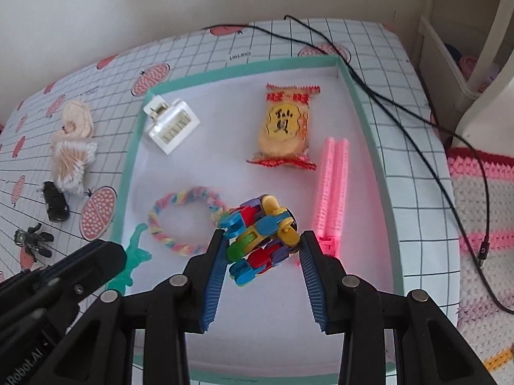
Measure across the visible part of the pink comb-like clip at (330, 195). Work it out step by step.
Physical span ~ 2.2 cm
Opposite edges: (316, 194), (346, 198)
Span in the image = sqrt((346 - 316)**2 + (198 - 194)**2) = 30 px
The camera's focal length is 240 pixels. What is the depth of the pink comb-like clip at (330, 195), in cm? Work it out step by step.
Distance = focal length * physical span / span in the image = 240 * 2.2 / 30 = 17.6 cm
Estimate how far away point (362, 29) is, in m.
0.291
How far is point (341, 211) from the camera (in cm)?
16.0
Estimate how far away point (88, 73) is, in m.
0.398
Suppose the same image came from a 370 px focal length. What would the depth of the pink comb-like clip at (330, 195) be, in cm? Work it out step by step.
Distance = focal length * physical span / span in the image = 370 * 2.2 / 30 = 27.1 cm
